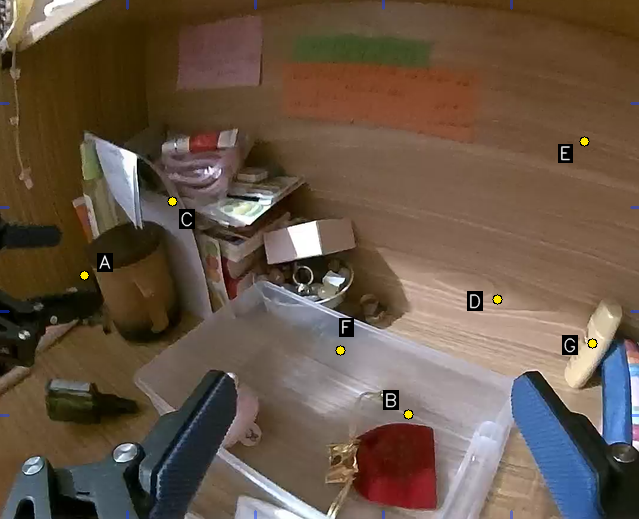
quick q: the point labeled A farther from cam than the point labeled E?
yes
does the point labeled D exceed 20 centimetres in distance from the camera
yes
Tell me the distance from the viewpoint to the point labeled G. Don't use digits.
twenty-seven centimetres
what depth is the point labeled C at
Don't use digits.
thirty-five centimetres
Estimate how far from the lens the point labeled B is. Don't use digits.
thirty centimetres
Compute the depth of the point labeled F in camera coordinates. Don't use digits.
thirty-four centimetres
